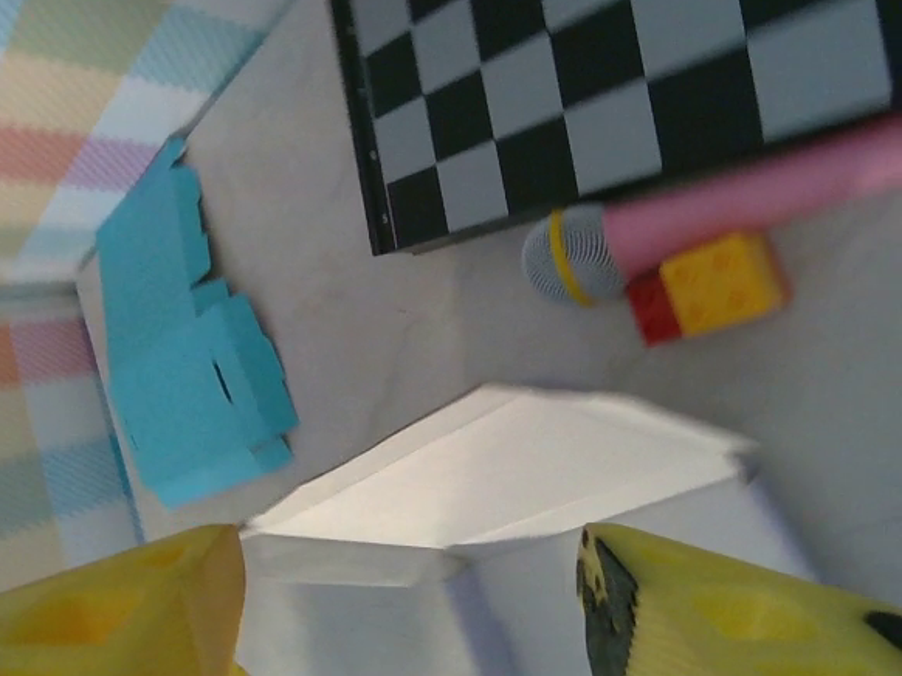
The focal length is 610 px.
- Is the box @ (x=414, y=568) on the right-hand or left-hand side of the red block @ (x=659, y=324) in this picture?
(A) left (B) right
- (A) left
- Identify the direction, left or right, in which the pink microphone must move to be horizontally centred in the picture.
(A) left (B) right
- (A) left
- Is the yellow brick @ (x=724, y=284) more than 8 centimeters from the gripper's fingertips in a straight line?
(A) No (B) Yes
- (B) Yes
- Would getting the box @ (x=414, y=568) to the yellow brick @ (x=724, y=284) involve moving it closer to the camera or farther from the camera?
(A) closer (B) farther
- (A) closer
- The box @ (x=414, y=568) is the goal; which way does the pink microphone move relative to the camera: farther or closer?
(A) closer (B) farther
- (B) farther
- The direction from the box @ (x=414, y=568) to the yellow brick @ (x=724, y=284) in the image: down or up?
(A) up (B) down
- (A) up
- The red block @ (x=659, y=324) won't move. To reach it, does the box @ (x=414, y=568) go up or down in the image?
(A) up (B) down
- (A) up
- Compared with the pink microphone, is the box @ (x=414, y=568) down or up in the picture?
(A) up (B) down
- (B) down
